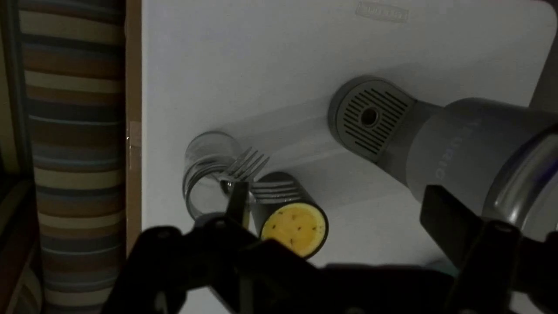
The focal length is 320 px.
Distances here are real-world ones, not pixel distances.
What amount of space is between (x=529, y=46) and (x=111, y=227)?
72.2 cm

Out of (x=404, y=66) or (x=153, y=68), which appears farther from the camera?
(x=404, y=66)

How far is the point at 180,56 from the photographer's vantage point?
39.8cm

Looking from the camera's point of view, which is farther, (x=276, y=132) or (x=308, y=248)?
(x=276, y=132)

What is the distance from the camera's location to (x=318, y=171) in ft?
1.620

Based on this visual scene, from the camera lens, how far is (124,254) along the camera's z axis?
0.544 m

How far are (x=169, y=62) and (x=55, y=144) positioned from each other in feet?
0.696

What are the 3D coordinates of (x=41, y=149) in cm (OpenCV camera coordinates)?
(-33.9, -1.1, 45.5)

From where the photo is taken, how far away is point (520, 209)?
20.7 cm

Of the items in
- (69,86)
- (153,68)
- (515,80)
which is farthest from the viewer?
(515,80)

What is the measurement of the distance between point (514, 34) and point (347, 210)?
375 mm

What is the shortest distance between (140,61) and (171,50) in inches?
1.79

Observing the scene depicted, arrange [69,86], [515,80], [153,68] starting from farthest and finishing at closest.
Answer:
[515,80]
[69,86]
[153,68]

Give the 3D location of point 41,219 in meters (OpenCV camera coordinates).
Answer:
(-0.365, 0.094, 0.490)

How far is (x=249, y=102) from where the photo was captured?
0.435m

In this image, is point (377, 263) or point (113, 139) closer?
point (113, 139)

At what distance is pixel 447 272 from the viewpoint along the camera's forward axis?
0.560m

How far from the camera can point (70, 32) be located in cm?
41.2

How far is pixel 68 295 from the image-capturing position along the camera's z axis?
0.519 meters

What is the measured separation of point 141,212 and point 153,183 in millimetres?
51

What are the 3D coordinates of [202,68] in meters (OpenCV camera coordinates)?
(-0.098, -0.114, 0.408)

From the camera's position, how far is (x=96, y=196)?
487 mm

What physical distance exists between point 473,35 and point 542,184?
0.365m
